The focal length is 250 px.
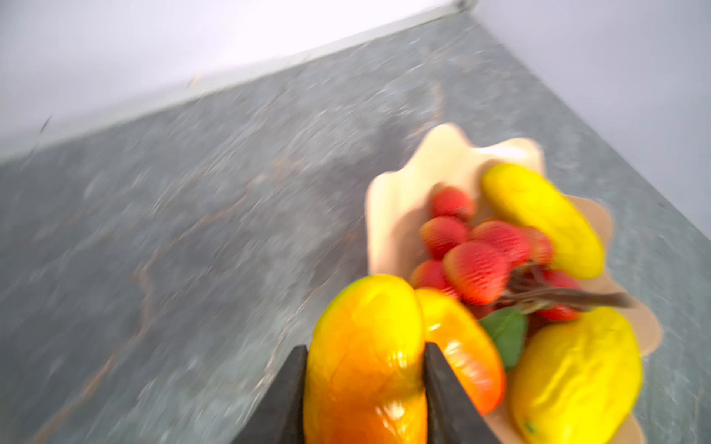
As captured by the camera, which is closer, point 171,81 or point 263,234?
point 263,234

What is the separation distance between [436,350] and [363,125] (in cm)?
26.3

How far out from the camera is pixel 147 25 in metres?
0.226

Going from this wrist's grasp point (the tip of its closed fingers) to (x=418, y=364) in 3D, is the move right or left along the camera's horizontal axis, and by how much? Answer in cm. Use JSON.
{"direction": "right", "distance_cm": 1.9}

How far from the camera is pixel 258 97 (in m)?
0.281

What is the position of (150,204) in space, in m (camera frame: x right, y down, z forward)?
(-0.178, -0.011, 0.213)

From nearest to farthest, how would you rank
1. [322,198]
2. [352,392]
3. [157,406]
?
[352,392]
[157,406]
[322,198]

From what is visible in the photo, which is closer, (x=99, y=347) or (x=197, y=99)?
(x=99, y=347)

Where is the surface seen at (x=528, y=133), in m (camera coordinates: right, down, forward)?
(0.247, -0.116, 0.365)

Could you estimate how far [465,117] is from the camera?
1.133ft

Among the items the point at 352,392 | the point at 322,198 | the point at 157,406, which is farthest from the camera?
the point at 322,198

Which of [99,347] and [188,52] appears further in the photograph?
[188,52]

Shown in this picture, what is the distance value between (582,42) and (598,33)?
20 millimetres

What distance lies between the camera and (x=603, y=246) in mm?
236

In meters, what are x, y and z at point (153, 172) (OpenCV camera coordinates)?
(-0.184, -0.038, 0.224)

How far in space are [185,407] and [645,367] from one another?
427mm

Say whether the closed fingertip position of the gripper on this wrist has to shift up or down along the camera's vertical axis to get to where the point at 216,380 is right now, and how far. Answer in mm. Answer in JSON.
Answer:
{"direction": "down", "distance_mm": 57}

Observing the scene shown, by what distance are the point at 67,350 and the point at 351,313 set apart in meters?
0.217

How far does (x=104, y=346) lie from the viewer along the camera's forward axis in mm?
172

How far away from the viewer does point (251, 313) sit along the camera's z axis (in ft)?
0.653

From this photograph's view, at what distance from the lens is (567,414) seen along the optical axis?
0.143 metres

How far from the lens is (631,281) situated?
30.2cm

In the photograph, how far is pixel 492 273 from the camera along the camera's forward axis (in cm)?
15.5

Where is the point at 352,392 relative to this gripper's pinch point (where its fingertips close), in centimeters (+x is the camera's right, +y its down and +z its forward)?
(-0.1, -0.5, -2.4)

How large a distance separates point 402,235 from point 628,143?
46.3 centimetres

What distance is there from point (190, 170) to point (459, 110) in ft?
1.092

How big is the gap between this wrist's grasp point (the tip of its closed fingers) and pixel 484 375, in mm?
93
